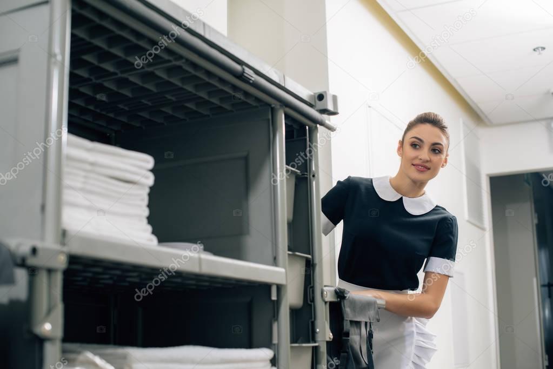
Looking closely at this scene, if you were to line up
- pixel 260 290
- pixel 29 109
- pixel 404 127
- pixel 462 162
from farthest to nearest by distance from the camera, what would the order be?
pixel 462 162 > pixel 404 127 > pixel 260 290 > pixel 29 109

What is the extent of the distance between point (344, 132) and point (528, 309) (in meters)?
3.80

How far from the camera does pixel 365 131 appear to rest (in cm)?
304

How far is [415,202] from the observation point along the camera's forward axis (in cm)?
211

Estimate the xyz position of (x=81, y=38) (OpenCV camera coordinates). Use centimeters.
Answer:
(-32, -24, 105)

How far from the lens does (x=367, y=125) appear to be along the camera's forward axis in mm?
3055

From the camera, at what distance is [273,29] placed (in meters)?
2.82

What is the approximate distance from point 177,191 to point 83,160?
1.72ft

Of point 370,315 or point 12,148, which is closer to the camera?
point 12,148

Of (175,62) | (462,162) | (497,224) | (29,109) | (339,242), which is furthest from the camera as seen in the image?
(497,224)

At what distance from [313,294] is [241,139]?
1.33ft

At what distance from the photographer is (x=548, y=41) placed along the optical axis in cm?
384

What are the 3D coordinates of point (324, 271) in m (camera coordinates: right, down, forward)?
(0.19, 0.35, 2.54)

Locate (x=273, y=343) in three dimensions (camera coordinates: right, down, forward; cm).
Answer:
(-1, 35, 137)

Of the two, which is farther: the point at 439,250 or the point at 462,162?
the point at 462,162

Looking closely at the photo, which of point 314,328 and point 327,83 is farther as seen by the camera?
point 327,83

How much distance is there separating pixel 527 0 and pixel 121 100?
2703 millimetres

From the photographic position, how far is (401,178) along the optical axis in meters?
2.14

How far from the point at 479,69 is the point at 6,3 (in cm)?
374

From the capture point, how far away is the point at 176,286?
4.50 feet

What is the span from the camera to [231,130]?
1487mm

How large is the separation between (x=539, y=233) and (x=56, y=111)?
19.8ft

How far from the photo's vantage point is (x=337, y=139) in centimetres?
269
